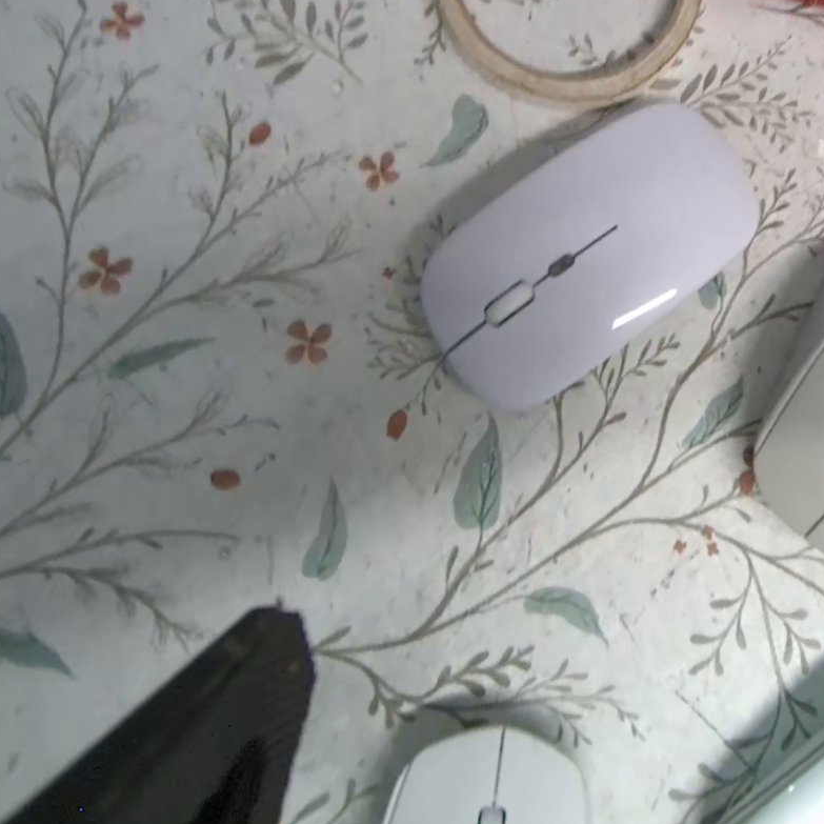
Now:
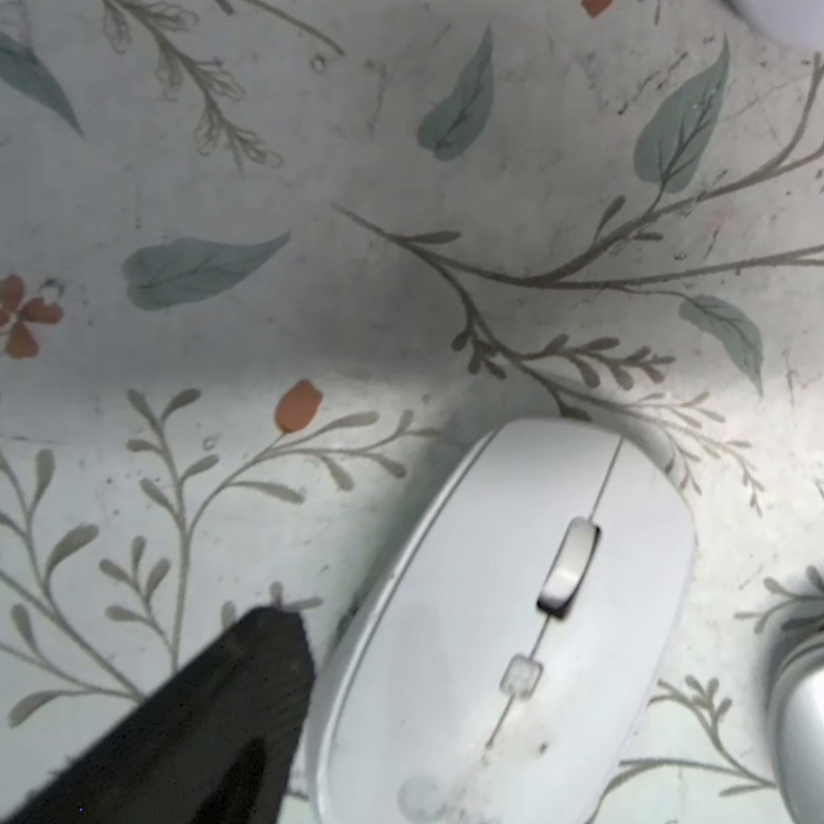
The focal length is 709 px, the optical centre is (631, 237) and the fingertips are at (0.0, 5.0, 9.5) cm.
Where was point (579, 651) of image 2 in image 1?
out of view
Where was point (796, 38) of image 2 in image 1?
[520, 402]
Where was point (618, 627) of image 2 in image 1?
out of view
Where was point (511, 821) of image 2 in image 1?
out of view
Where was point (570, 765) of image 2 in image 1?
out of view
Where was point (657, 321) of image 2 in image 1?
[510, 624]
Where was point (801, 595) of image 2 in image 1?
[702, 792]
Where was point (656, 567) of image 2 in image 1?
out of view
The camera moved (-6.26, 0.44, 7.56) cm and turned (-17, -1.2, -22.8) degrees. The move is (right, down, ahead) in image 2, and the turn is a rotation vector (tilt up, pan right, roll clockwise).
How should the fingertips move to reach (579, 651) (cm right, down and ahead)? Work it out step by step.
In image 1: out of view, so can't triangulate
Depth by eye ~ 13.8 cm
Right of the camera ~ -1.0 cm
Down from the camera ~ 7.5 cm
Offset = (right, down, depth) - fingertips = (-1.0, 7.5, 13.8) - (0.0, 5.0, 9.5) = (-1.0, 2.5, 4.3) cm
Is that point where the fingertips would close? no
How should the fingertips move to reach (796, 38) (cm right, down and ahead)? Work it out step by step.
In image 1: (520, 402)
Lens distortion: small
With the camera's turn undone = (520, 402) rotated by (17, 1.2, 22.8) degrees = (523, 142)
Parallax in x = 523 - 796 = -273 px
Pixels from centre = 523 - 631 = -108 px
Depth = (focal length * move right - pixels from centre * move ahead) / parallax = (709 * (-6.26) - (-108) * 7.56) / (-273) = (-4438.34 - (-816.48)) / (-273) = -3621.86 / (-273) = 13.3 cm
Right of the camera ~ 3.1 cm
Down from the camera ~ -3.5 cm
Offset = (right, down, depth) - fingertips = (3.1, -3.5, 13.3) - (0.0, 5.0, 9.5) = (3.1, -8.5, 3.8) cm
Is that point where the fingertips would close? no
